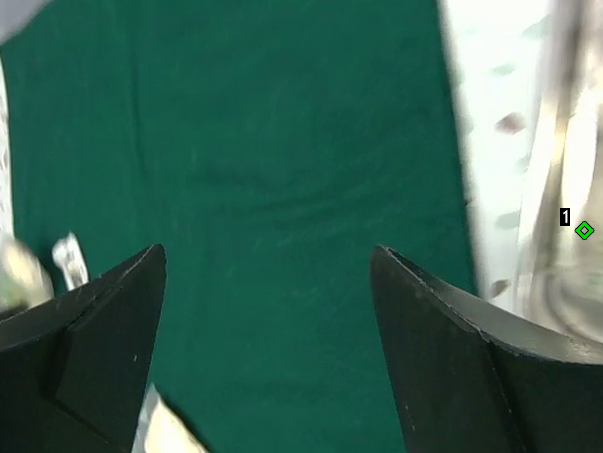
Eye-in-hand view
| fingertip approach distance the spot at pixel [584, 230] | 0.041 meters |
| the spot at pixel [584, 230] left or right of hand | right |
